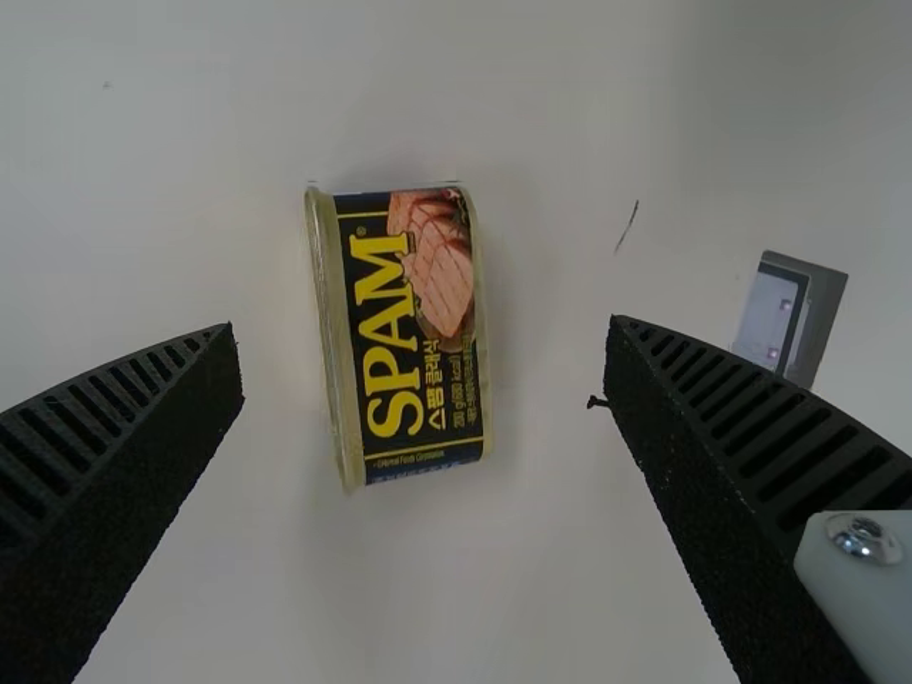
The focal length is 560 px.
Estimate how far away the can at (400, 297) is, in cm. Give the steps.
Physical span ≈ 8.8 cm
Edge pixels: (387, 193), (422, 472)
Span in the image = √((422 − 387)² + (472 − 193)²) = 281 px
Distance from the camera = focal length × physical span / span in the image = 560 × 8.8 / 281 = 17.5 cm
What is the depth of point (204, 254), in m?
0.202
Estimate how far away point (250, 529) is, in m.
0.225
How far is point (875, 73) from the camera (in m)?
0.247
